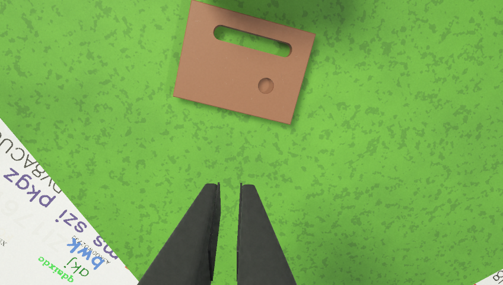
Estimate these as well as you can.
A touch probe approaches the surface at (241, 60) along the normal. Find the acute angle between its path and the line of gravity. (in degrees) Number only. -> 0
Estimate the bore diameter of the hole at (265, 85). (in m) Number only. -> 0.01
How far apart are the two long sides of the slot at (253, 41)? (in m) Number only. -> 0.01
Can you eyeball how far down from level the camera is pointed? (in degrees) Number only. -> 76
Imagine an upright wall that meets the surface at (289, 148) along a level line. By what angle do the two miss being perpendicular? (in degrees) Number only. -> 0
